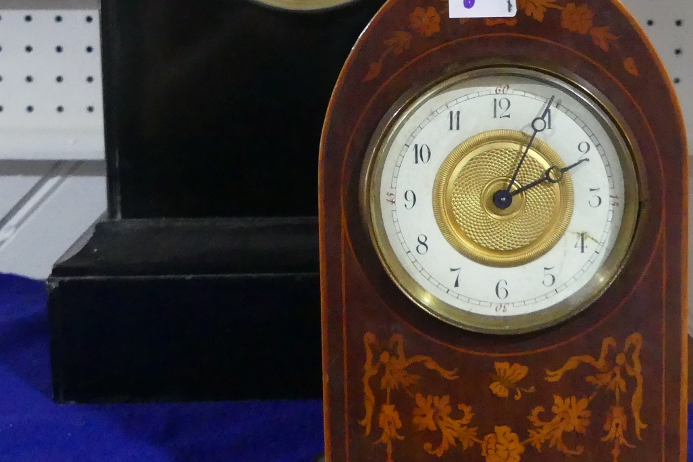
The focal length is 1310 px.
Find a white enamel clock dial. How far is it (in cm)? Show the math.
Position in the image: (502, 198)
Edge pixels: (367, 202), (637, 196)
Size in pixels = sqrt((637 - 367)^2 + (202 - 196)^2) = 270 px
Real size: about 11.9 cm
Distance = focal length * real size / size in pixels = 1310 * 11.9 / 270 = 57.7 cm
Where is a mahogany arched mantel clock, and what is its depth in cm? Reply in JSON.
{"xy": [502, 303], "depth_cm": 57.7}
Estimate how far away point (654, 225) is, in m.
0.572
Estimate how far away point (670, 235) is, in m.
0.573
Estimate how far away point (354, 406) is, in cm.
58.5
